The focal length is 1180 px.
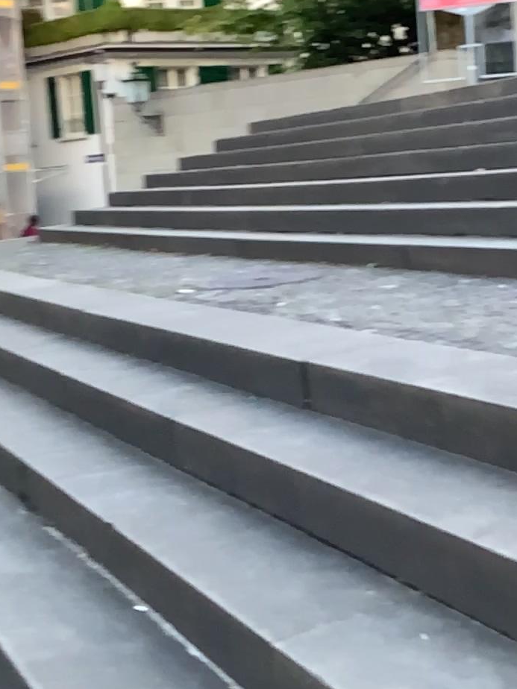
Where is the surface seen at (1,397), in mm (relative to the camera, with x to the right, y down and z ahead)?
(-1037, 207, 4995)

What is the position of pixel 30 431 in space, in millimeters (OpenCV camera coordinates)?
(-807, 300, 4373)

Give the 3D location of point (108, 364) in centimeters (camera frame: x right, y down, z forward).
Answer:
(-56, 7, 455)

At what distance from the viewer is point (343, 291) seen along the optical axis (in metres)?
4.68

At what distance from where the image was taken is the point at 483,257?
4.89m

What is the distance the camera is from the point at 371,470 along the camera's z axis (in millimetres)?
2729

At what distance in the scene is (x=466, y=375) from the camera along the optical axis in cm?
284

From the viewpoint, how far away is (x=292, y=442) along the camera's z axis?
3113 mm

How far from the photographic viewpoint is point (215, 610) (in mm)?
2471

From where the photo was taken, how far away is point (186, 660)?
2520 millimetres

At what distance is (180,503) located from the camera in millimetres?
3139

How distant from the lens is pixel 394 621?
7.21 ft
